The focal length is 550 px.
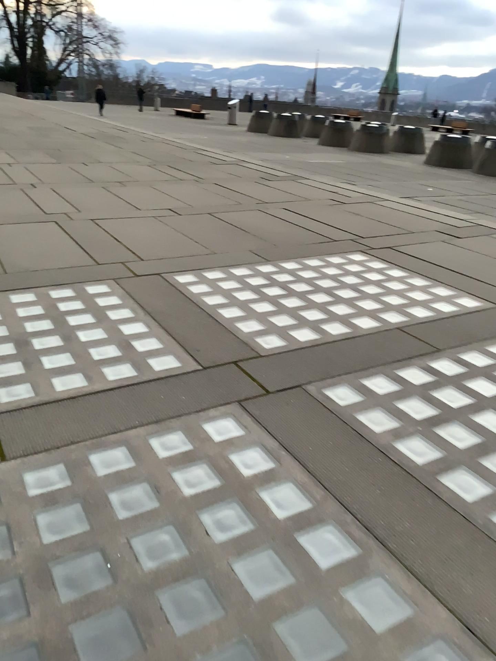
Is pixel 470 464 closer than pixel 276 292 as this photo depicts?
Yes

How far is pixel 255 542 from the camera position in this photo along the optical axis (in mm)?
1964

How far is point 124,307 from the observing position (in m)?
3.94

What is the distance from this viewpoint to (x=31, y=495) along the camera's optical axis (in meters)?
2.13

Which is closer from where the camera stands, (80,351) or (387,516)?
(387,516)

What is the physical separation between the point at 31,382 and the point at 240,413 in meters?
1.11

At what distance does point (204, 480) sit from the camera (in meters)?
2.28

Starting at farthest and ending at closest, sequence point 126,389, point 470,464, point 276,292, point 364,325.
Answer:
1. point 276,292
2. point 364,325
3. point 126,389
4. point 470,464

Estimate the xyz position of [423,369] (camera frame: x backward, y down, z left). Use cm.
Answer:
(-334, 28, -107)

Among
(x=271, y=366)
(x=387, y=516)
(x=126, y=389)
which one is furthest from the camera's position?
(x=271, y=366)

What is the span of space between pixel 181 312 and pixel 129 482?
6.05ft

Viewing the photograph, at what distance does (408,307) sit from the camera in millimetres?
4242

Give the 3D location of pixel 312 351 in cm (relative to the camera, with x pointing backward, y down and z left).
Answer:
(-346, 18, -41)

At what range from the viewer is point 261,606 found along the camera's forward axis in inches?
67.9

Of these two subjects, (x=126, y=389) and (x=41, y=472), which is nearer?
(x=41, y=472)

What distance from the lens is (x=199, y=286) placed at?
444cm

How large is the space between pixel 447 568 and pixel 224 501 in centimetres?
83

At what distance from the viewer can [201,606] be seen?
1715mm

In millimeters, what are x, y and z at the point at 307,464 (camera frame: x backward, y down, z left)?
(-2396, 615, -263)

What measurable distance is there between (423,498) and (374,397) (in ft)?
2.67

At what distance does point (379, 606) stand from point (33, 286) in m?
3.41

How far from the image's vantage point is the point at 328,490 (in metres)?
2.25

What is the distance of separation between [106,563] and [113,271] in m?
3.14
